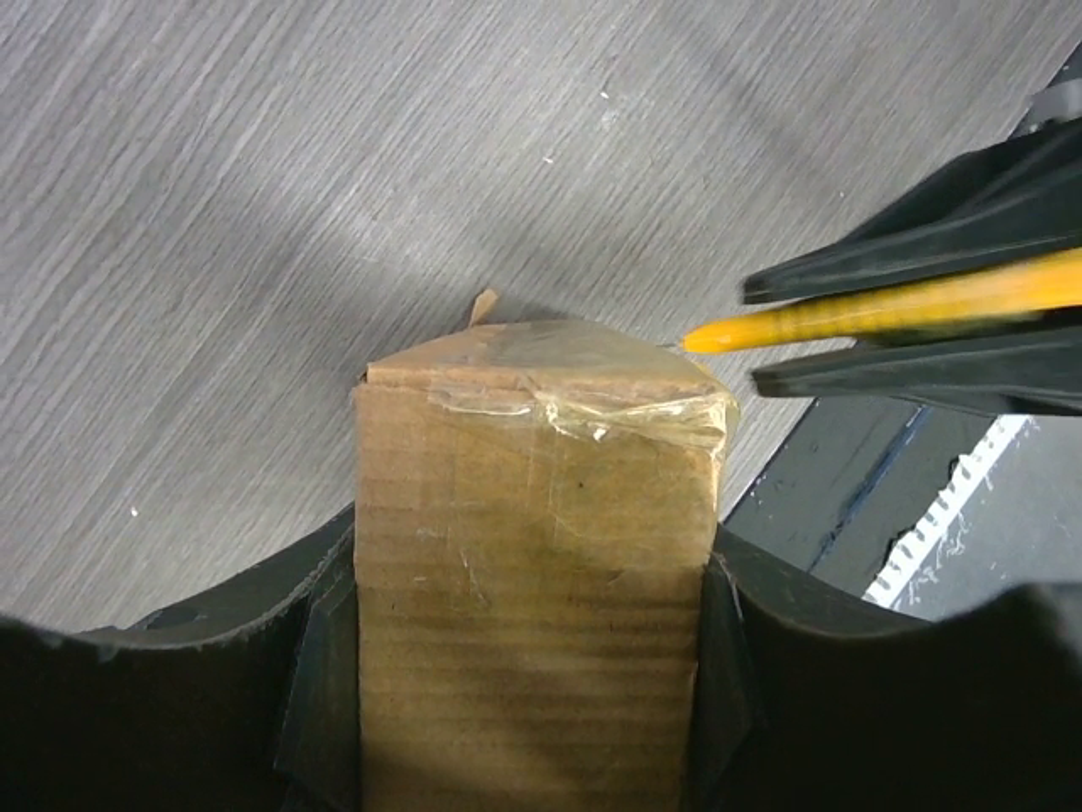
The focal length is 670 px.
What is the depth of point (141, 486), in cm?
23.9
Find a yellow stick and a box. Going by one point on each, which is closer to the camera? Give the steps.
Yellow stick: pixel (1045, 283), depth ~ 11.4 cm
Box: pixel (538, 474), depth ~ 9.0 cm
Compare the depths: 9.0 < 11.4
Answer: box
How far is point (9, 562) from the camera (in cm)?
23.1
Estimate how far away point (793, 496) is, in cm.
33.4
